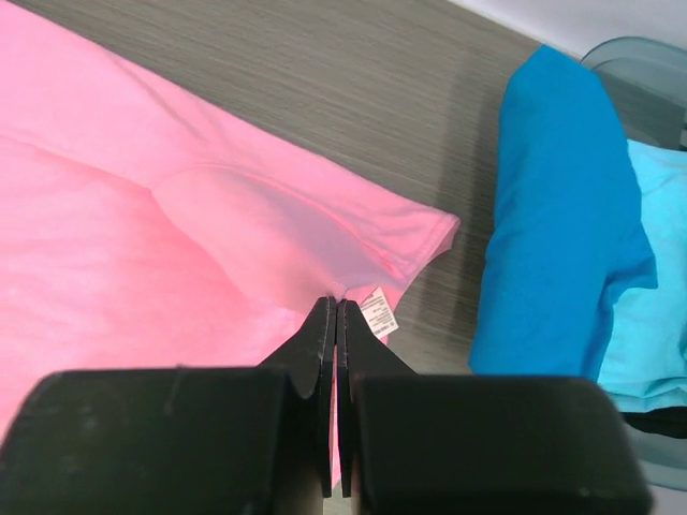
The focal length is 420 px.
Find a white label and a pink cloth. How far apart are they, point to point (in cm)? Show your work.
White label: pixel (378, 311), depth ≈ 37.3 cm
Pink cloth: pixel (214, 216), depth ≈ 35.0 cm
Gap in the image plane ≈ 16.1 cm
Depth gap = 37.3 − 35.0 = 2.3 cm
Distance = √(gap in the image plane² + depth gap²) = √(16.1² + 2.3²) = 16.3 cm
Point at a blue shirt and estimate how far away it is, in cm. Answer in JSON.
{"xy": [558, 216], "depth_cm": 28.7}
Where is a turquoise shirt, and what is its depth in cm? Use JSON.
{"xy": [660, 341], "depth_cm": 36.4}
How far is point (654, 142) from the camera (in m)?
0.448
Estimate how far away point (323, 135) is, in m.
0.390
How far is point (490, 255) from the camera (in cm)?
30.8
